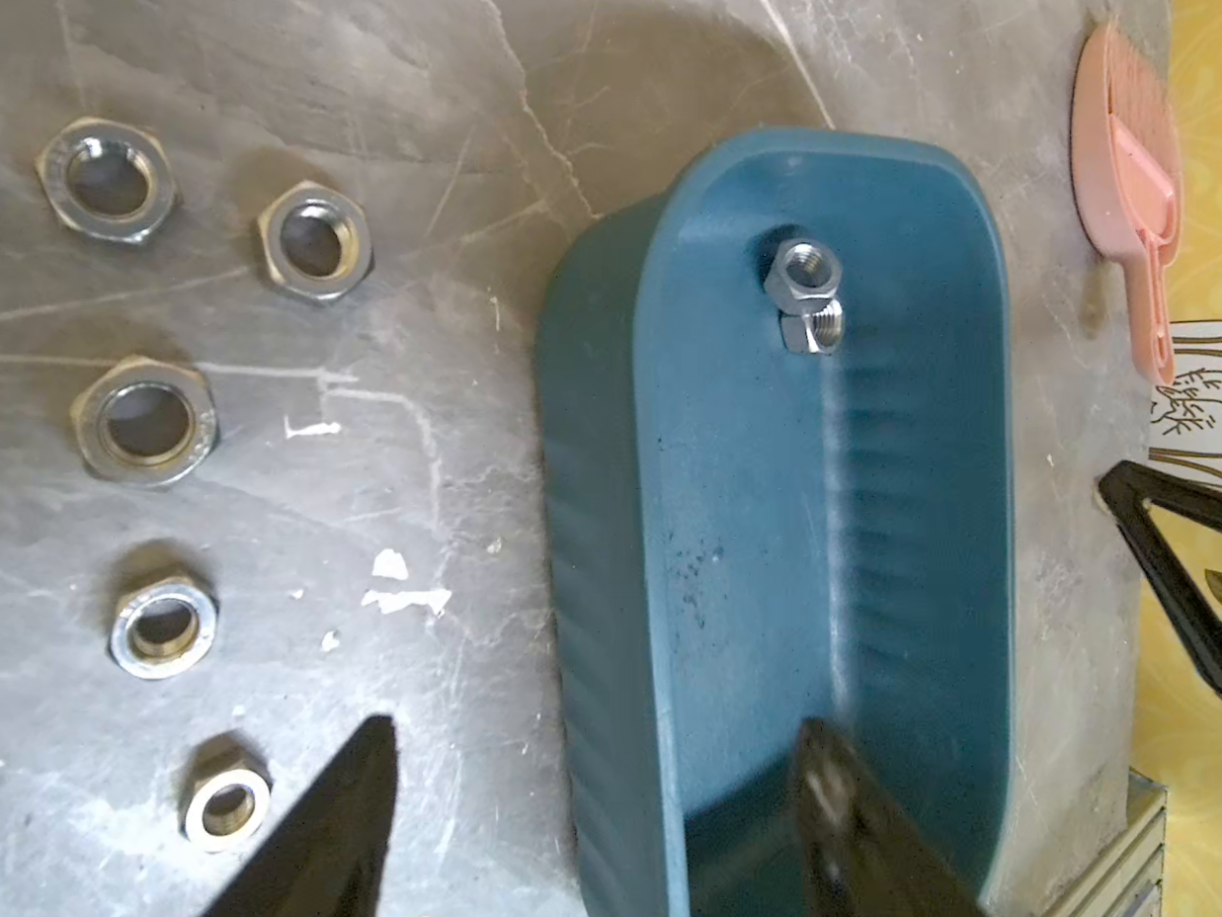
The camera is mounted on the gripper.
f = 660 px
**When shrinking the frame from the right edge only, which survives the crop longest, the hex nut near x=95, y=148 or the small nut near x=312, y=227?
(A) the hex nut (B) the small nut**
(A)

**If the hex nut near x=95, y=148 were nudged slightly to the left in the image, would the gap between it and the small nut near x=312, y=227 in the photo shrink?
(A) no (B) yes**
(A)

